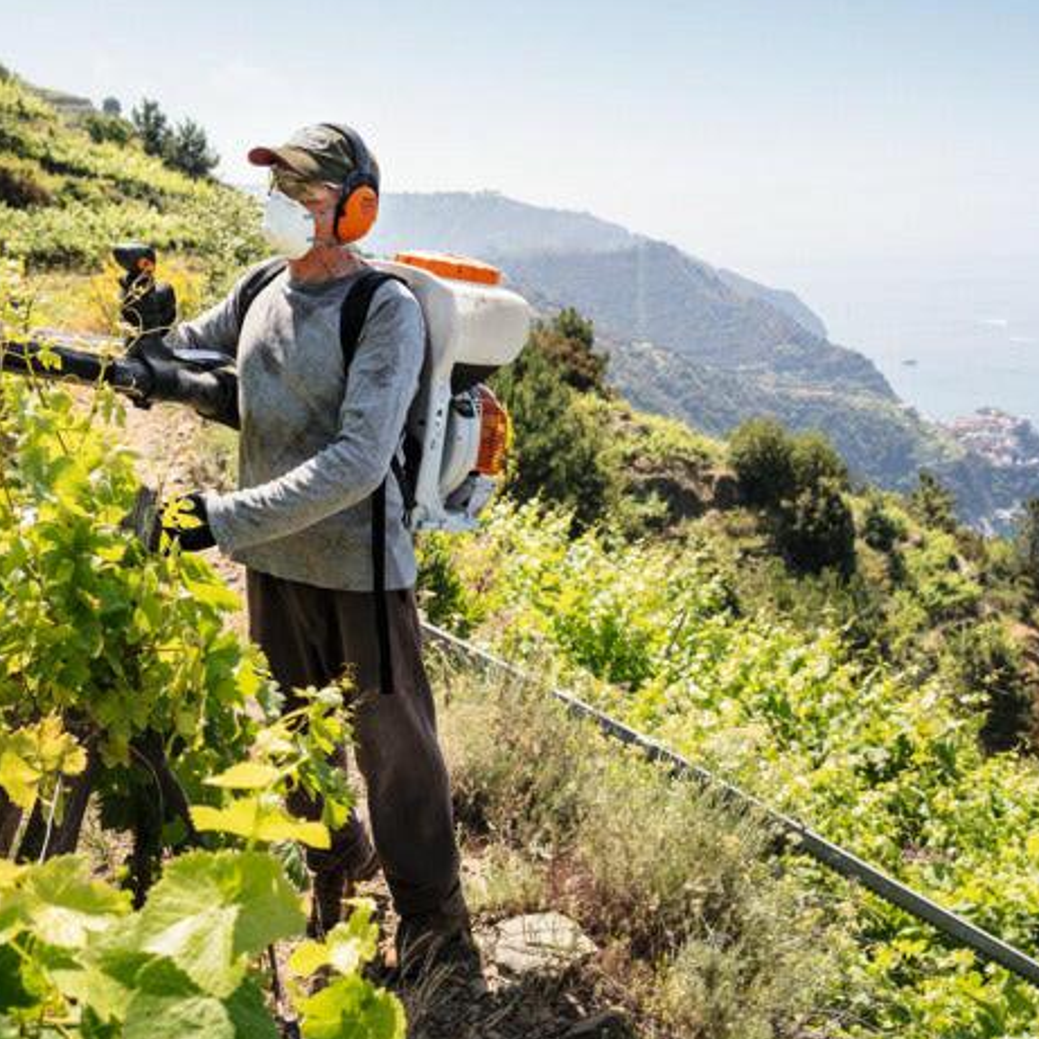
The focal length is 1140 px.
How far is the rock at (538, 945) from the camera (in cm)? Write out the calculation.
Endpoints: (482, 952), (592, 941)
Actual size: about 35.5 cm
Size in the image = sqrt((592 - 482)^2 + (952 - 941)^2) = 111 px
Depth = focal length * actual size / size in the image = 1140 * 35.5 / 111 = 364.6 cm
